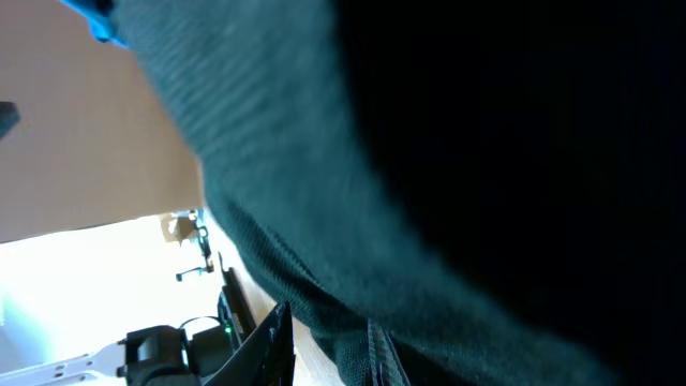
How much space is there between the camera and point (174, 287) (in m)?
2.33

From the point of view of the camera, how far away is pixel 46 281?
6.590 ft

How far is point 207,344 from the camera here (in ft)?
1.58

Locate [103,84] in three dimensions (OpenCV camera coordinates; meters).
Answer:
(-0.529, -0.242, 0.770)

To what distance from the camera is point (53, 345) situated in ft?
6.91

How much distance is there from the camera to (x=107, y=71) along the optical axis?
0.77 m

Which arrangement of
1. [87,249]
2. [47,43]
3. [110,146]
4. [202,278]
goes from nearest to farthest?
[47,43], [110,146], [87,249], [202,278]

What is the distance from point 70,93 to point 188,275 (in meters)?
1.77

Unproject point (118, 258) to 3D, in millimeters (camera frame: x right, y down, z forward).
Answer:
(-1377, 416, 2146)

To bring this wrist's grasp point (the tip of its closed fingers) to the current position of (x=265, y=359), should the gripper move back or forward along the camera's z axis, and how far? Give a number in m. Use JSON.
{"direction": "back", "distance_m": 0.032}

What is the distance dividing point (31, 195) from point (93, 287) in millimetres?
1700

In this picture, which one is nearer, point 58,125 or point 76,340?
point 58,125

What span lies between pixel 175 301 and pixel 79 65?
1.99m

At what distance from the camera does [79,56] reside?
0.73m

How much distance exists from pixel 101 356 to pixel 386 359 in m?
0.49

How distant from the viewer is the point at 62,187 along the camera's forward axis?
2.588ft

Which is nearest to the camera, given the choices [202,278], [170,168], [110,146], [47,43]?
[47,43]

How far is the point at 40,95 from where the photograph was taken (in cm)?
71.6

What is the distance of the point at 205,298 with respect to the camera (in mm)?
2414

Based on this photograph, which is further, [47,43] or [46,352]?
[46,352]

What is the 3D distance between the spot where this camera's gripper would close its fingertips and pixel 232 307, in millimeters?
498

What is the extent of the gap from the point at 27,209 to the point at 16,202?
0.082ft

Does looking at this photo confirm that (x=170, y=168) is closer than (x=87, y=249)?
Yes

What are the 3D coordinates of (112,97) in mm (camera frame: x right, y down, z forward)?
(-518, -217, 784)

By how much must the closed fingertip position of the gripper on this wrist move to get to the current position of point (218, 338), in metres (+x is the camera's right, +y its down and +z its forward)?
(-0.174, 0.174, 0.400)

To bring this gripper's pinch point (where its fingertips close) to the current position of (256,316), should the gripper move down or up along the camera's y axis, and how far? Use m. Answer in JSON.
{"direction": "down", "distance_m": 0.137}

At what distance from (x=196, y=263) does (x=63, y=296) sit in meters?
0.76
